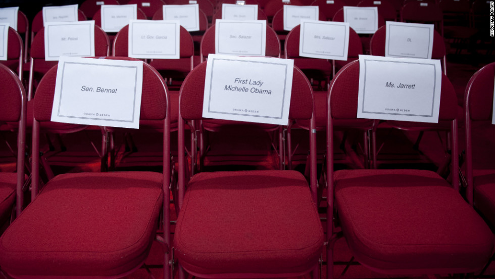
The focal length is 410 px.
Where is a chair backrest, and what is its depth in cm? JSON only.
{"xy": [268, 50], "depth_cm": 224.3}
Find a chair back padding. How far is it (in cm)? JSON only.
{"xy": [147, 99], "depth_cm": 135.0}
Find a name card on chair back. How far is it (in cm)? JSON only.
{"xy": [98, 92], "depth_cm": 134.6}
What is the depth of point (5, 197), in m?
1.278
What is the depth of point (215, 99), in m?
1.357
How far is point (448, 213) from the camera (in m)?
1.201
